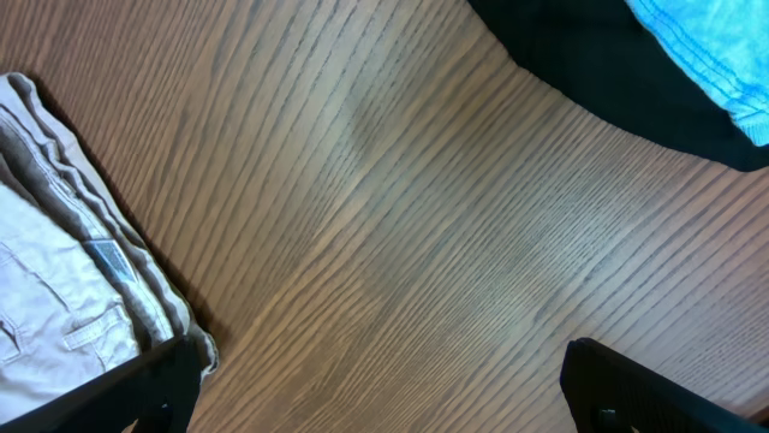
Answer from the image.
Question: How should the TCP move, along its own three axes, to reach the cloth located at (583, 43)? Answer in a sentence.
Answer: Move the gripper 11.3 cm right, 6.8 cm up and 16.7 cm forward.

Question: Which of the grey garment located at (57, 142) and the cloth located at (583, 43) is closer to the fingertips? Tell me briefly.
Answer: The cloth.

